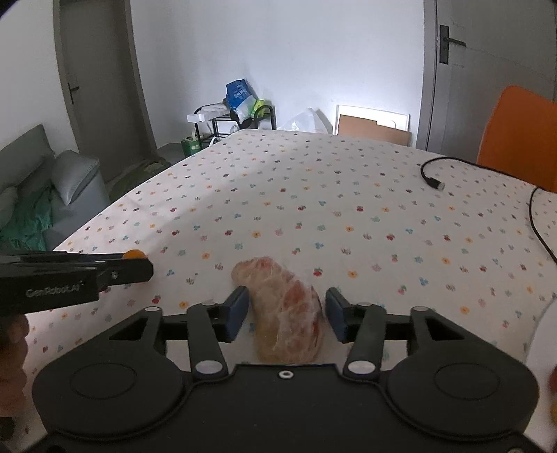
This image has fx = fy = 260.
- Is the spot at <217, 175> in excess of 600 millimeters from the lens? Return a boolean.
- False
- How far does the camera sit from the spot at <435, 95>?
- 1163 millimeters
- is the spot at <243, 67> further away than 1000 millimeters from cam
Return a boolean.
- True
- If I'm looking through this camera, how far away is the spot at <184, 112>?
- 2159 millimeters
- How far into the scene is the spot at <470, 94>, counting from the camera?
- 1040 millimeters
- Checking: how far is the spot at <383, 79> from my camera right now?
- 1280 millimeters
